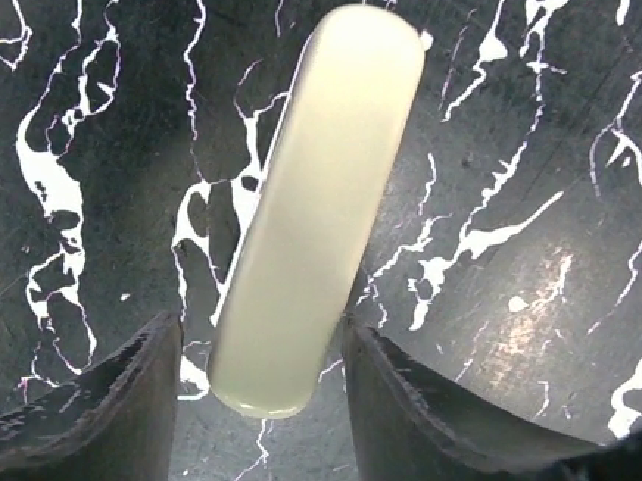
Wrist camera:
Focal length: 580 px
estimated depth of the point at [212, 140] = 17.8 cm
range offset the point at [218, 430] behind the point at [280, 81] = 2.8 cm
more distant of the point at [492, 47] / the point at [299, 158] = The point at [492, 47]
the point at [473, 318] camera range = 19.9 cm
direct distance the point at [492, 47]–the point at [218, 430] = 15.5 cm
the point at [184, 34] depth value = 17.0 cm
